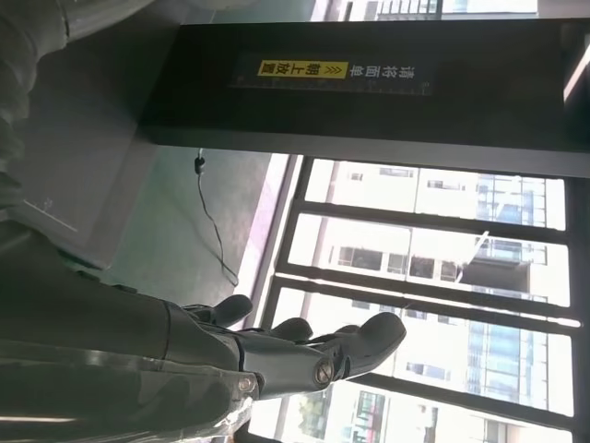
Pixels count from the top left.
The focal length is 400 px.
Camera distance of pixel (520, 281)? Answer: about 7.9 feet
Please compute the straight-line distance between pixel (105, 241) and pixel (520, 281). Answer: about 8.5 feet
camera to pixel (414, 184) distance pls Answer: about 9.1 feet
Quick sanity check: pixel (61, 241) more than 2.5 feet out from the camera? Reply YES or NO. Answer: NO
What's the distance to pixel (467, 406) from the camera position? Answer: about 7.4 feet
